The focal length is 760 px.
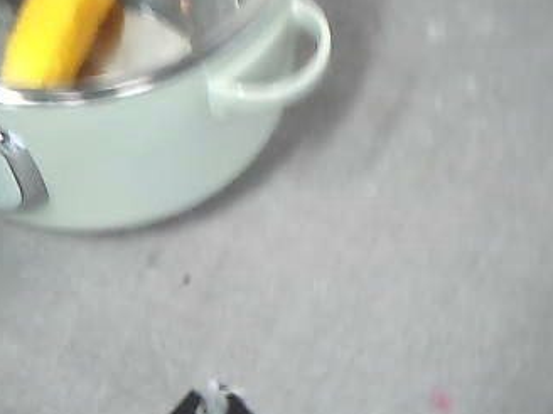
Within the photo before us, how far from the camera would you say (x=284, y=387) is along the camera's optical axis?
0.417 metres

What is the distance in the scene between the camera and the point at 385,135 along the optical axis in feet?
1.671

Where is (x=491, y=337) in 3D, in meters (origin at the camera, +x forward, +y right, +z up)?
(0.439, 0.122, -0.075)

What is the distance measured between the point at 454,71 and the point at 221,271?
22.0cm

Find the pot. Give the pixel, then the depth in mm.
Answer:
(140,164), 388 mm

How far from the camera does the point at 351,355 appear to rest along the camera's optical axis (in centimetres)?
42.9

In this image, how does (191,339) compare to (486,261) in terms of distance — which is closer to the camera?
(191,339)

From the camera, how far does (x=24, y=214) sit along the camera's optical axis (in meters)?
0.415

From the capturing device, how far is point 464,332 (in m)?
0.440

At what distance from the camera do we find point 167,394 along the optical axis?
412mm

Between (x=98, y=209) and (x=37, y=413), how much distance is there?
0.117 metres

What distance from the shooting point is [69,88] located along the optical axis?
1.128 feet

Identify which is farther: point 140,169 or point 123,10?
point 123,10

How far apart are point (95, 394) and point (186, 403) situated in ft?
1.018

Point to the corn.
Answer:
(63, 10)

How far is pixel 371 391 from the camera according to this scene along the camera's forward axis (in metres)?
0.419

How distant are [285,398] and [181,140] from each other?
15.2 centimetres

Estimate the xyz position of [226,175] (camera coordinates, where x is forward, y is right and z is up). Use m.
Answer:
(0.443, -0.029, 0.018)

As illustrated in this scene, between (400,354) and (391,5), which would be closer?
(400,354)
